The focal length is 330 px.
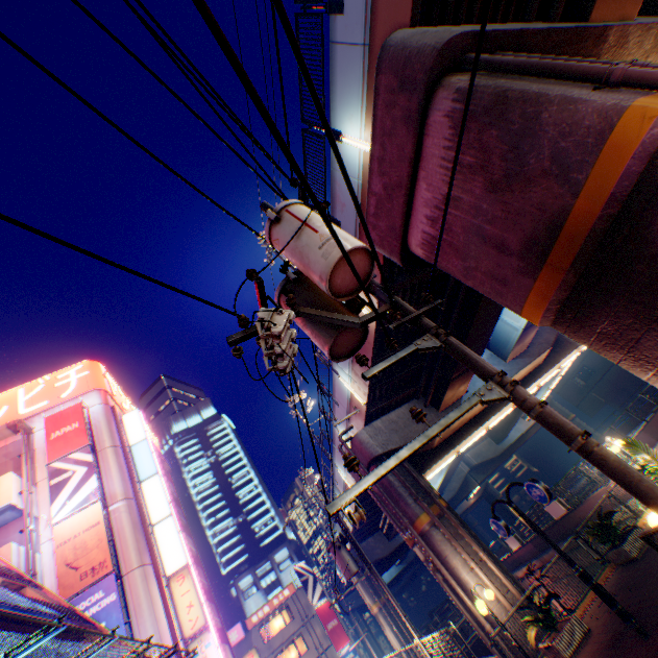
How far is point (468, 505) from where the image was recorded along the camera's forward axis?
190 ft

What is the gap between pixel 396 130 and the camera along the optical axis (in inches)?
249

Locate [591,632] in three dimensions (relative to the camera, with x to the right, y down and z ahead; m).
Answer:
(6.91, 7.97, 8.78)

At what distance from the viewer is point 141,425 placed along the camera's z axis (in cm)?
2775

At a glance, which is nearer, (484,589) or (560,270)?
(560,270)

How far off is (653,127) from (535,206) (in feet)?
4.64

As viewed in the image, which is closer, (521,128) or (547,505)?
(521,128)

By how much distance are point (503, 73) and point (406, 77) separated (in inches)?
60.7

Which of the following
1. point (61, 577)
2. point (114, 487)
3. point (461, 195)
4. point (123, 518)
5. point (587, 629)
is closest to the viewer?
point (461, 195)

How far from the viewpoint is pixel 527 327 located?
17206mm

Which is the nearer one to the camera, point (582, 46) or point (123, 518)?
point (582, 46)

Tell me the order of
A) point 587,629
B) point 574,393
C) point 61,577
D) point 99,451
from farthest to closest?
1. point 574,393
2. point 99,451
3. point 61,577
4. point 587,629

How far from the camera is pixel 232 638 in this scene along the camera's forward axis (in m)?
35.5

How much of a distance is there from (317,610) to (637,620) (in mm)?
40063

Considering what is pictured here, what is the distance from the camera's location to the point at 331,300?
5.25 metres

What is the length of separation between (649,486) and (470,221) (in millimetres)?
4456

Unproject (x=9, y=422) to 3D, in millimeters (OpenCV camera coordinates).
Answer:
(-22607, 6646, 23678)

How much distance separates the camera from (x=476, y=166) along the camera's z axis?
5413 mm

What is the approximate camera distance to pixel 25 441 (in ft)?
74.8

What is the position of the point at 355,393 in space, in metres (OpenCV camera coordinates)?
(1.19, 2.91, 15.04)

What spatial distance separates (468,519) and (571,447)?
82159 mm

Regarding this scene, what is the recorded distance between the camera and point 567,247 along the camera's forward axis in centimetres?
478

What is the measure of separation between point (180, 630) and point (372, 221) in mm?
25039
